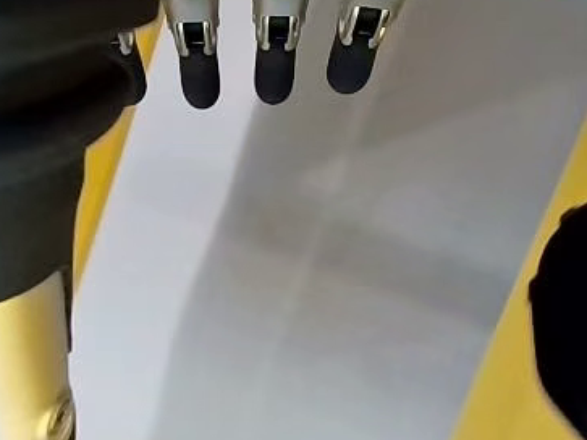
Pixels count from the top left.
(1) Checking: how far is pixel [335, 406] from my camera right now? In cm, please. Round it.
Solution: Looks like 74 cm.
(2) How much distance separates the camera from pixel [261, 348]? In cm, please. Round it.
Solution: Maybe 73 cm.
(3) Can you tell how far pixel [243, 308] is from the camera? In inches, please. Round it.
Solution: The depth is 28 in.
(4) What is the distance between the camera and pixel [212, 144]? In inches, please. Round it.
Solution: Estimated at 27 in.
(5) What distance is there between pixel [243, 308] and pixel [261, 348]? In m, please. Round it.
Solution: Best guess: 0.06 m.
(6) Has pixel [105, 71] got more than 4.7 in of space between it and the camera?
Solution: no
